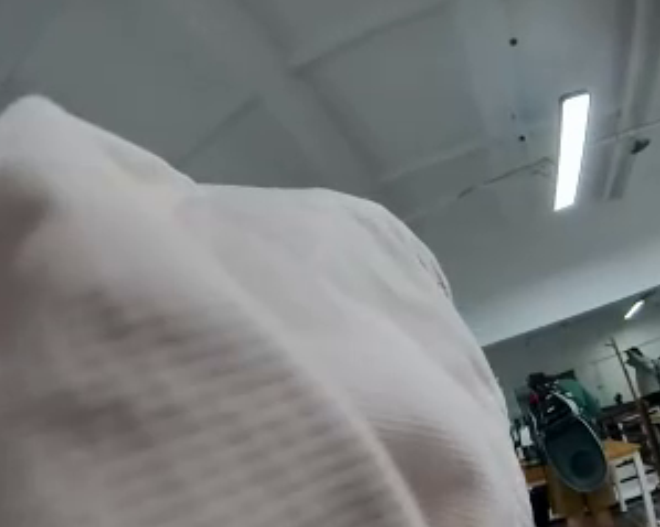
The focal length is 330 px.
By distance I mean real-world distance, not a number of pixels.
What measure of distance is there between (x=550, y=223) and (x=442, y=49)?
2511 mm

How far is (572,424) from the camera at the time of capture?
148.8cm

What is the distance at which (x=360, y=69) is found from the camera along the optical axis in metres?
2.395

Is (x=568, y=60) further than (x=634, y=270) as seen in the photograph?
No

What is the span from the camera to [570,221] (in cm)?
345.2

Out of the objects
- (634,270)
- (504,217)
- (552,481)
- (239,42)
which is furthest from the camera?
(504,217)

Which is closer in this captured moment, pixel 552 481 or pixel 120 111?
pixel 552 481

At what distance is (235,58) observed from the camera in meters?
2.221

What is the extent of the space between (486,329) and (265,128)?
119.47 inches

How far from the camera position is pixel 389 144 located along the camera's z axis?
9.772ft

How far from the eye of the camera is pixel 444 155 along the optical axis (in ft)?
10.218

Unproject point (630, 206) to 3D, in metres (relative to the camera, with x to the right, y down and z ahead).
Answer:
(3.533, -0.888, 3.121)

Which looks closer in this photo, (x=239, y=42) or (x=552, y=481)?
(x=552, y=481)

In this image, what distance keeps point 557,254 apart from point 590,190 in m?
0.924

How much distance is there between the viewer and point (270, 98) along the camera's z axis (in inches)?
99.02

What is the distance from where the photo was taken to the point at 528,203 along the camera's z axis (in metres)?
3.668

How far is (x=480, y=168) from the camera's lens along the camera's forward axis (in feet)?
10.664

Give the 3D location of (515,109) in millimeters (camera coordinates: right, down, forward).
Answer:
(1574, -1447, 2653)

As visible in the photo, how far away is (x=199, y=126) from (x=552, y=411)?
127.76 inches

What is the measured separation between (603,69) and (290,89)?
2.605m

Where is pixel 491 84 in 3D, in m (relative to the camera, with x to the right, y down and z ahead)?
(1.247, -1.523, 2.473)

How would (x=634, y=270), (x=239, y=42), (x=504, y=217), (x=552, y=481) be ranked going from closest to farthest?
(x=552, y=481)
(x=239, y=42)
(x=634, y=270)
(x=504, y=217)

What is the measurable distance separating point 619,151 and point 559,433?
3016mm
